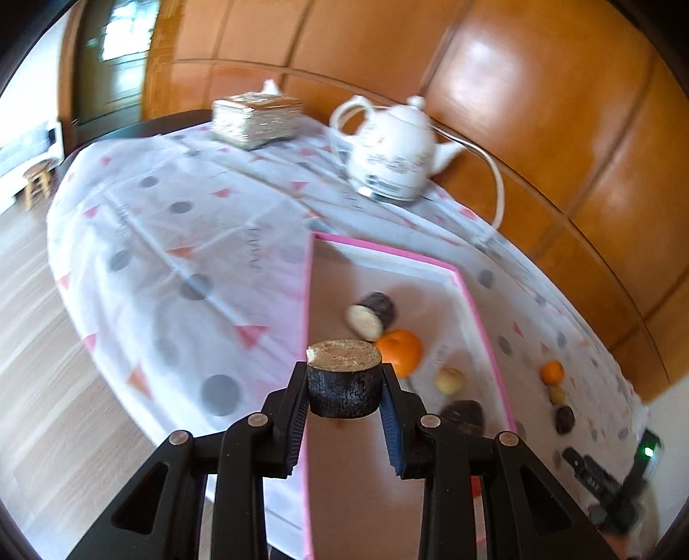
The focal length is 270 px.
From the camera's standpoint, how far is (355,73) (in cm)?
44.1

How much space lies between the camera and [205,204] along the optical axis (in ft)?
0.96

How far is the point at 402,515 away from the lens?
0.14m

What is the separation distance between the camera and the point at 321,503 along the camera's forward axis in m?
0.14

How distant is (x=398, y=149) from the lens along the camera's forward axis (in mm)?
363

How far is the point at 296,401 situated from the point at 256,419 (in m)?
0.02

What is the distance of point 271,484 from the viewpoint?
0.477 ft

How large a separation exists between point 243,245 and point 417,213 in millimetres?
316

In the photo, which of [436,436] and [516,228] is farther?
[516,228]

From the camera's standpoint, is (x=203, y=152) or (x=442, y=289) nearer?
(x=442, y=289)

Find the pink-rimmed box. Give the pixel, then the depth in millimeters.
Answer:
[477,319], 264 millimeters

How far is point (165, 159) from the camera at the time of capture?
0.34m

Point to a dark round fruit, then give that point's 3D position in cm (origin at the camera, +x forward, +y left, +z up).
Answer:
(464,415), at (18.0, -9.7, -9.2)

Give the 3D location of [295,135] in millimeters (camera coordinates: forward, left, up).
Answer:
(512, 107, 374)

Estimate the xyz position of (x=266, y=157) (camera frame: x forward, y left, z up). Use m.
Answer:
(0.419, 0.139, 0.260)

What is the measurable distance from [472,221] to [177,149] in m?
0.60

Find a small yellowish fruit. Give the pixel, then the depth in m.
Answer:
[448, 380], 0.210 m

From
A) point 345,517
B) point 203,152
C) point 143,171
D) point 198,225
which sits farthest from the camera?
point 203,152

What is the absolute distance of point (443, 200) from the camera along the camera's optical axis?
49.0 cm

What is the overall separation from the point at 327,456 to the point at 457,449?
0.419 ft

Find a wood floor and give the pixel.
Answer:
(38, 327)

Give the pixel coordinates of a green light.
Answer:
[647,452]

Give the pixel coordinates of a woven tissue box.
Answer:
(254, 118)
